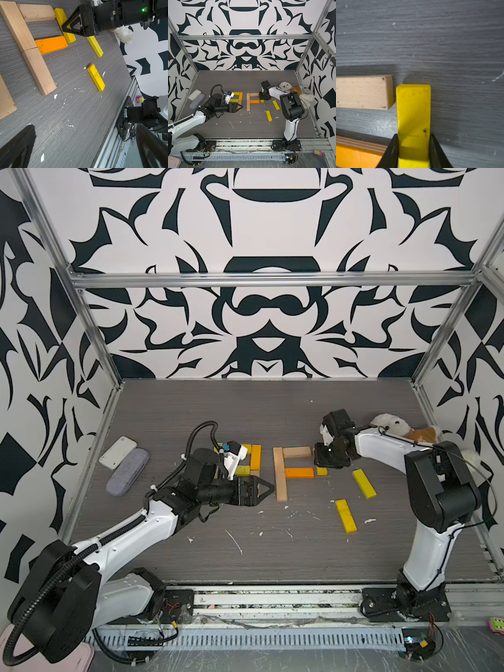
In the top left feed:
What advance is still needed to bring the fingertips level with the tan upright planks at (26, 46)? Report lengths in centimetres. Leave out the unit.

13.7

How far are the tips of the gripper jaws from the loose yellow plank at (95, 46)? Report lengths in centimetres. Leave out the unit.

33.5

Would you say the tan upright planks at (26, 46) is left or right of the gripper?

left

